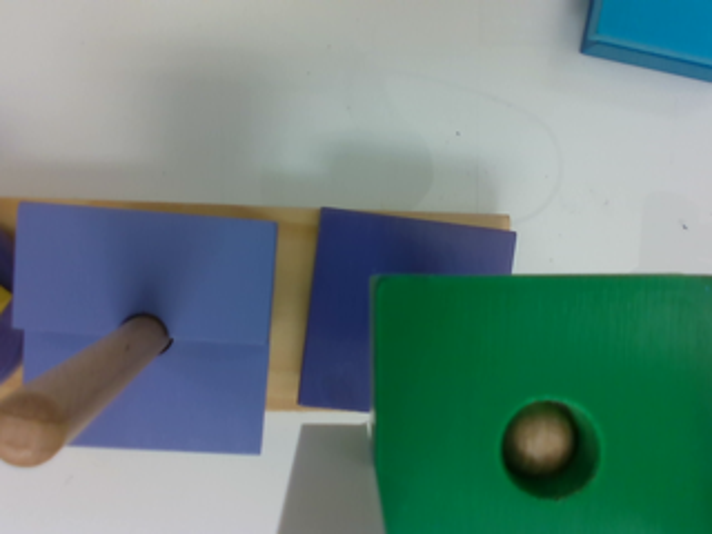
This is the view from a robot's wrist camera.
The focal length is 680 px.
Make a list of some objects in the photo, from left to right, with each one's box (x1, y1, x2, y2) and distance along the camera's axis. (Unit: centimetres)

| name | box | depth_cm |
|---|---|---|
| yellow block | [0, 287, 11, 314] | 25.0 |
| purple block | [0, 231, 22, 383] | 25.9 |
| blue block | [0, 300, 24, 383] | 26.0 |
| purple block | [13, 205, 276, 454] | 20.8 |
| blue block | [13, 202, 276, 345] | 20.8 |
| blue block | [24, 332, 269, 454] | 22.0 |
| purple block | [298, 209, 516, 412] | 26.9 |
| blue block | [581, 0, 712, 80] | 29.0 |

